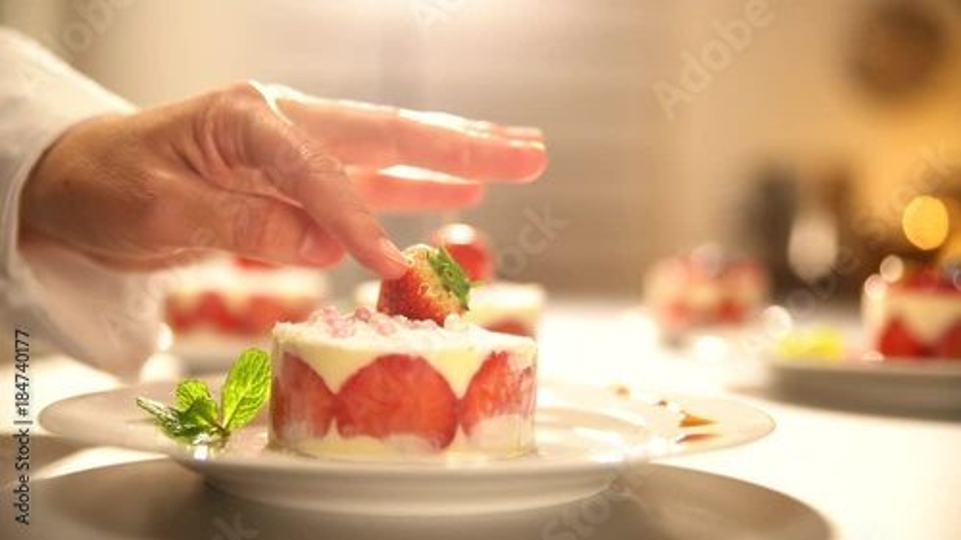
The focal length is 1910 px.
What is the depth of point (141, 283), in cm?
74.6
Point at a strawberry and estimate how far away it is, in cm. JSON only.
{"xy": [398, 402], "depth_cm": 56.0}
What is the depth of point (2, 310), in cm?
70.1
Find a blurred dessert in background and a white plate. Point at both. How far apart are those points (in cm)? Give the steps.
Blurred dessert in background: at (489, 289), depth ≈ 97.7 cm
White plate: at (433, 487), depth ≈ 50.2 cm
Gap across the image ≈ 5.0 cm
Depth gap = 97.7 - 50.2 = 47.5 cm
Straight-line distance = √(gap across the image² + depth gap²) = √(5.0² + 47.5²) = 47.8 cm
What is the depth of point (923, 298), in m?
0.897
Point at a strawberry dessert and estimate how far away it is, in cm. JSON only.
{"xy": [404, 377], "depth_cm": 56.1}
